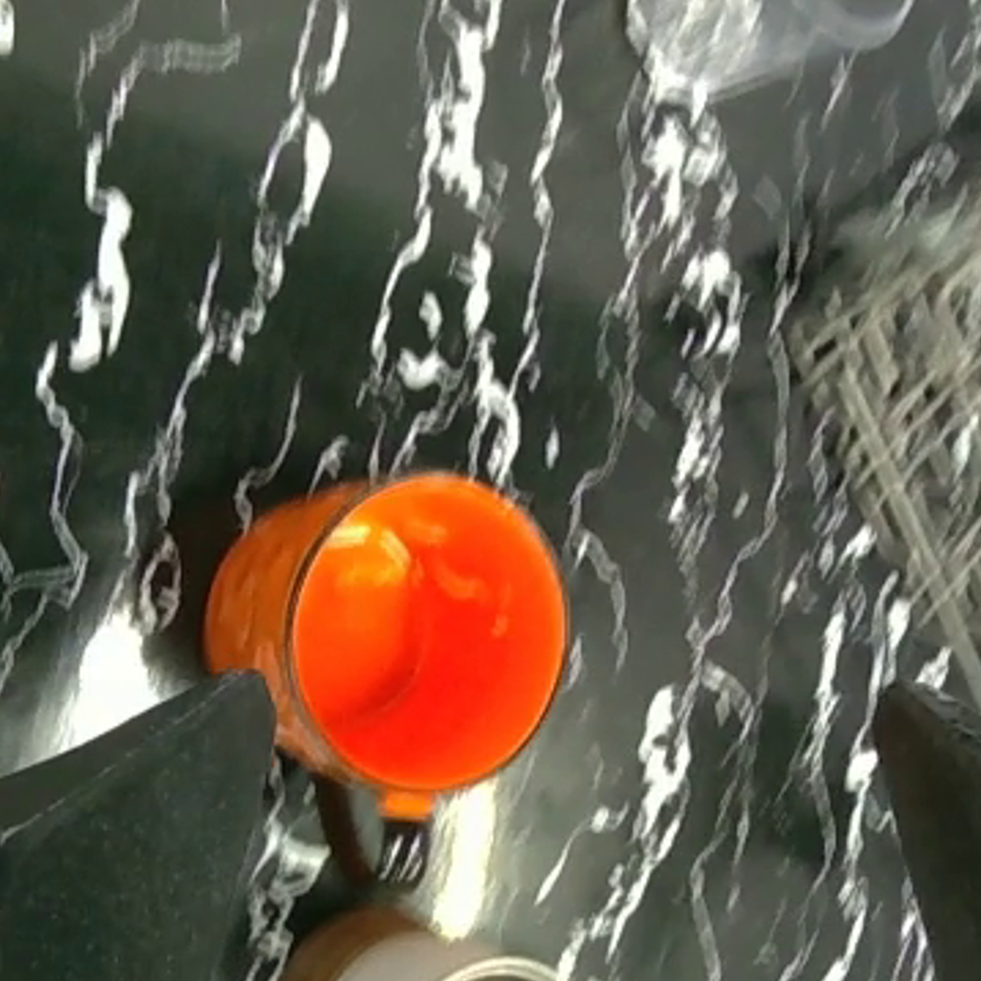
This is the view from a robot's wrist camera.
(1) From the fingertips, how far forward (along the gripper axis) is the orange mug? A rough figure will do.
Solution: 5 inches
